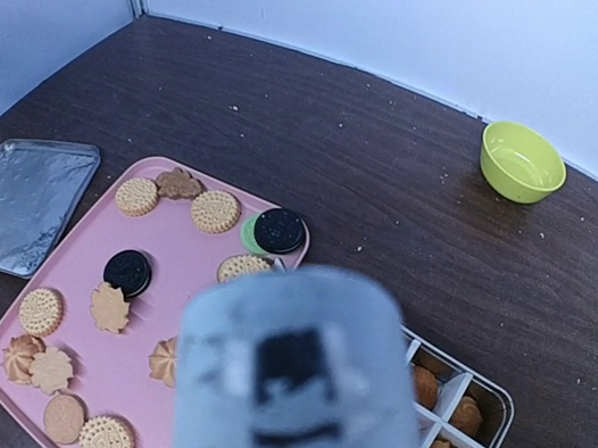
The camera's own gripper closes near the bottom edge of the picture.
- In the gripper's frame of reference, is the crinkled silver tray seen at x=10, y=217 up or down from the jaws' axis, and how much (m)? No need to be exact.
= 0.05 down
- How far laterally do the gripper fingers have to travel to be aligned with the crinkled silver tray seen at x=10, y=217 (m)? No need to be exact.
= 0.34 to the left
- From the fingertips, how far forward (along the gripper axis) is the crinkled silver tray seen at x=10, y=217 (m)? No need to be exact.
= 0.28
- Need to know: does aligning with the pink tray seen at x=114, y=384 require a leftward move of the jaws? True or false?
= true
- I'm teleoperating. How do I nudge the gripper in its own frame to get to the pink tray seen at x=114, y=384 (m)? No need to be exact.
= 0.16 to the left, 0.15 down, 0.14 forward
